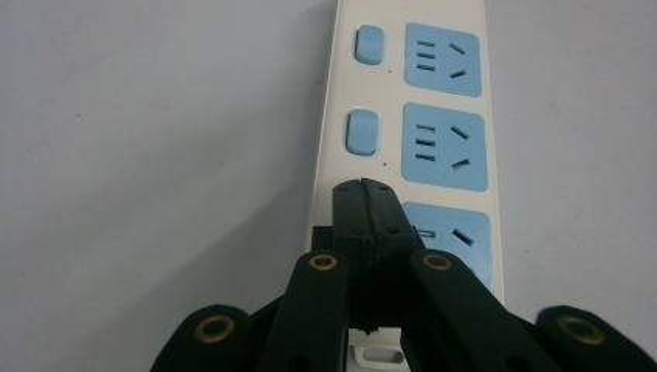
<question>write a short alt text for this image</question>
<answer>a black gripper over a white power strip with blue sockets on a pale surface.</answer>
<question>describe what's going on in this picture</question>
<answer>a white power strip with light blue sockets and switches lies on a plain pale surface. a black robot gripper with its fingers closed reaches in from the bottom, blocking part of the strip from view.</answer>
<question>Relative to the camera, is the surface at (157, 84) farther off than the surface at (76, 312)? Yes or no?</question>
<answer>Yes.</answer>
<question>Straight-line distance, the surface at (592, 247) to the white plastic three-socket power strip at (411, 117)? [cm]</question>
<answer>11 cm.</answer>
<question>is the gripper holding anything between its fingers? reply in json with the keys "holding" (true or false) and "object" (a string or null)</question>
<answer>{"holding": false, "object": null}</answer>
